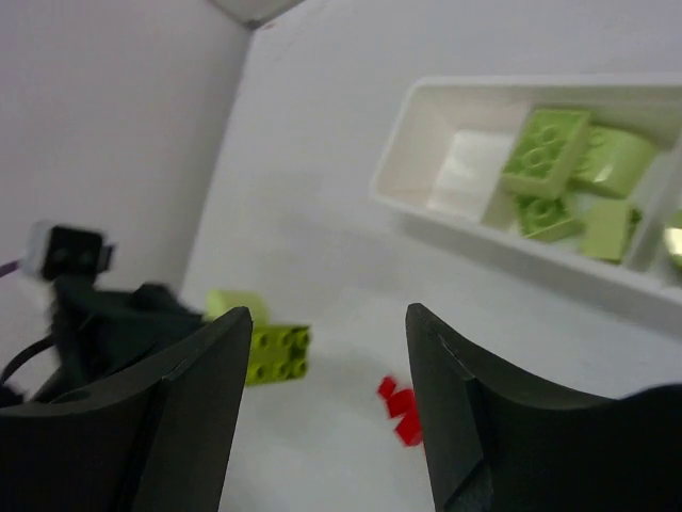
Q: What depth does the camera see the yellow-green lego @ <550, 146> at (centimeters)? Roughly is fine. Number only.
A: 24
Q: How far must the arm move sideways so the gripper is aligned with the yellow-green lego @ <550, 146> (centimeters)? Roughly is fine. Number only. Positive means right.
A: 12
